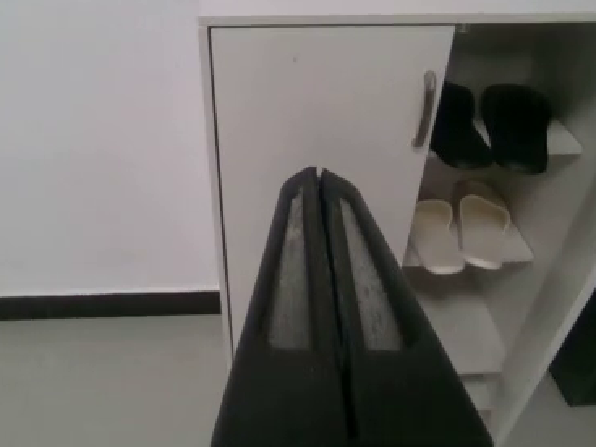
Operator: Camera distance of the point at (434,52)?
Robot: roughly 22.6 inches
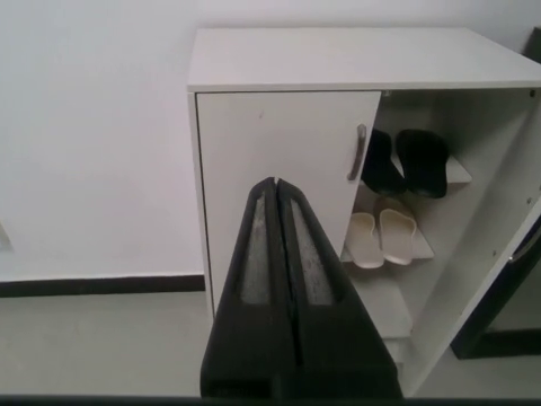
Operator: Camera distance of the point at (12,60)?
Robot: roughly 28.1 inches
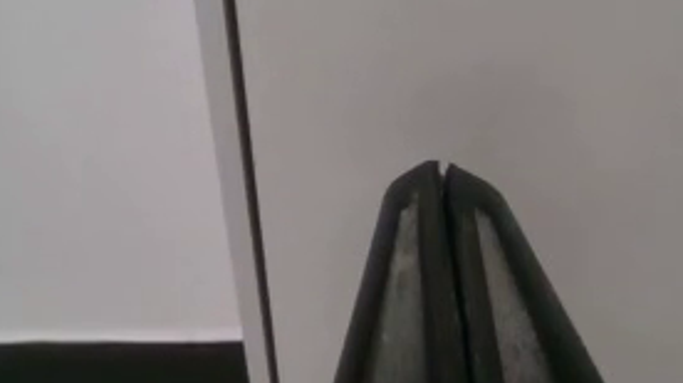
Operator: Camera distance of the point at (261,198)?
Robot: roughly 12.2 inches
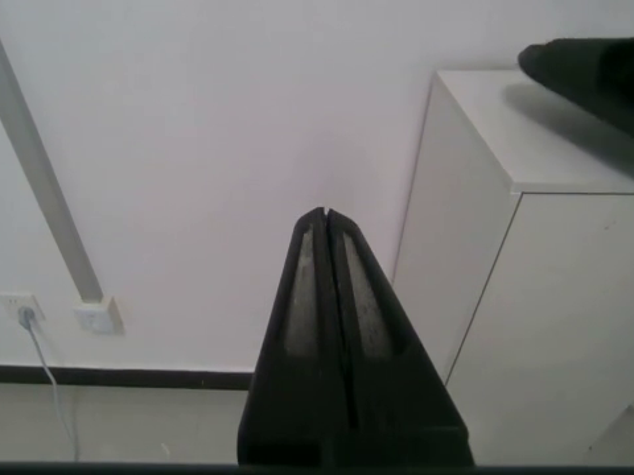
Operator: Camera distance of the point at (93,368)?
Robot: roughly 40.4 inches
